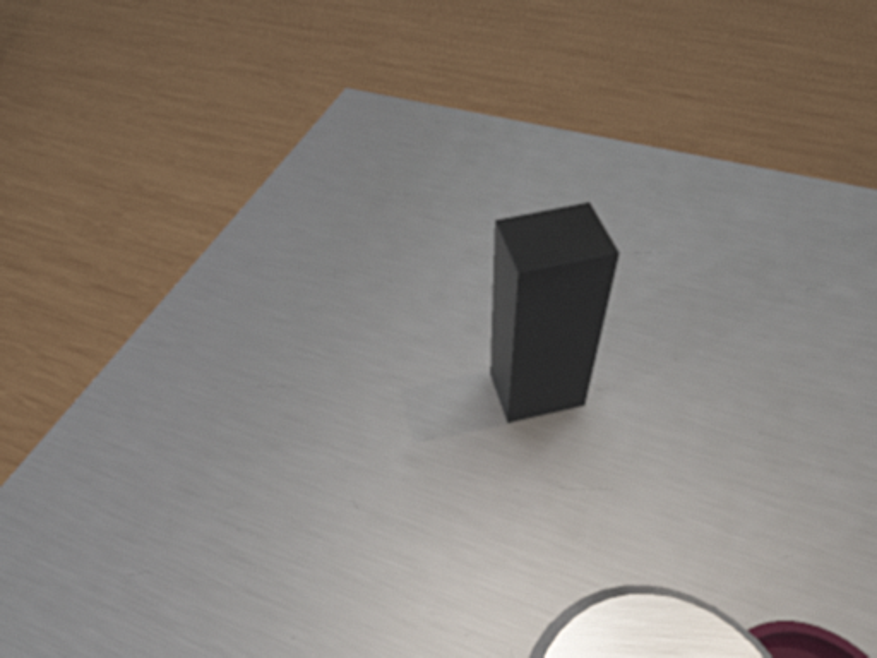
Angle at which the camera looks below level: 50 degrees
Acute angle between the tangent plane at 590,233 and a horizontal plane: 0 degrees
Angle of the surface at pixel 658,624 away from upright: 90 degrees
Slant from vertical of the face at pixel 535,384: 0 degrees
